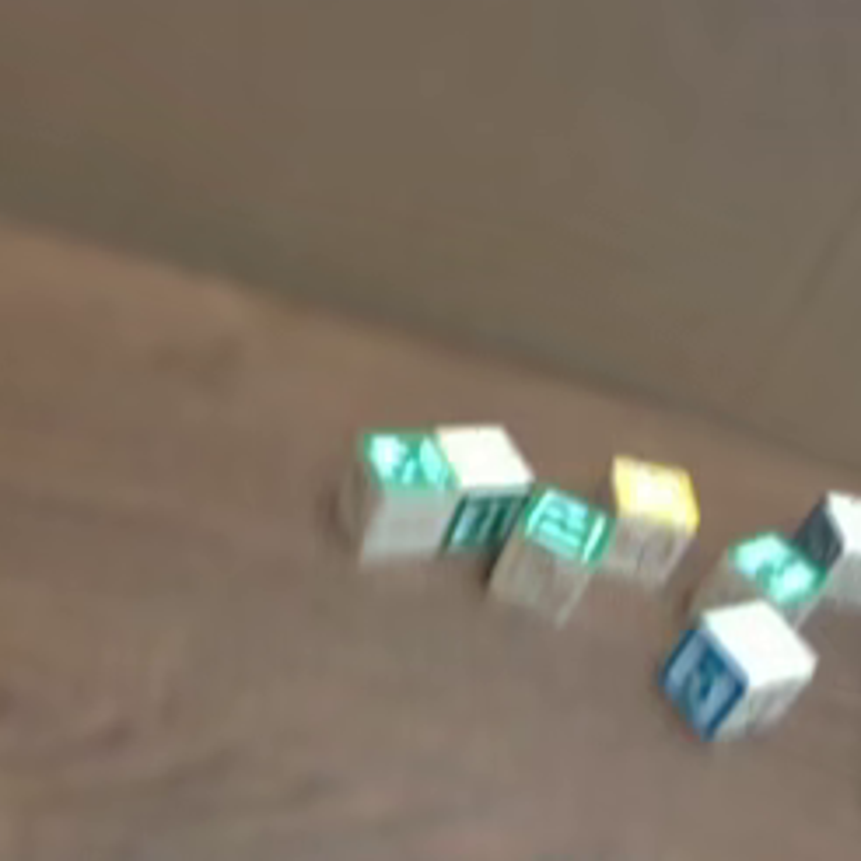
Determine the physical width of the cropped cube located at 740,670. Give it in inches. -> 1.8in
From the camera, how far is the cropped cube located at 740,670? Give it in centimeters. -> 35.6cm
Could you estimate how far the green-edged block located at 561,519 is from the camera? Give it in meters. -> 0.388m
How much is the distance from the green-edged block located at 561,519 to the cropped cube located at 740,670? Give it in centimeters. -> 7.7cm
